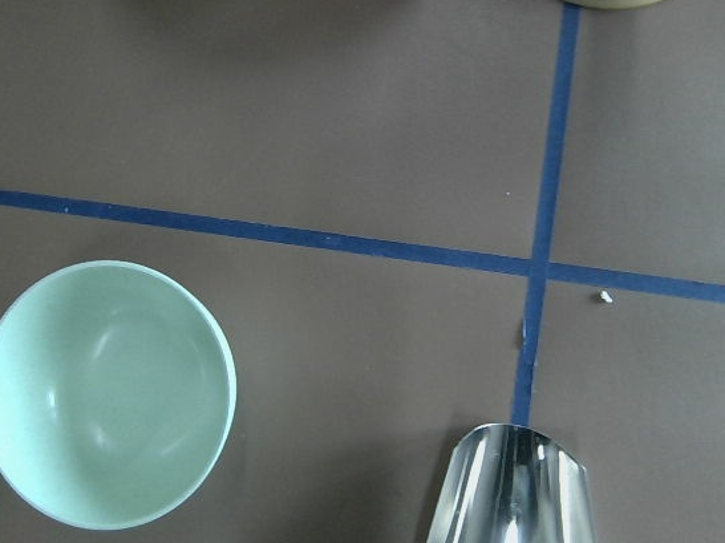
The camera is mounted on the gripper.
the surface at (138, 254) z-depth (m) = 0.375
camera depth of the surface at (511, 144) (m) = 0.357
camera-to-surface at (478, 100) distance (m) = 0.361
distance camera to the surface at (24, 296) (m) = 0.328
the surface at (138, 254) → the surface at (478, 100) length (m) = 0.224
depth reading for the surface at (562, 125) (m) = 0.355
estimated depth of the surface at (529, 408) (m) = 0.345
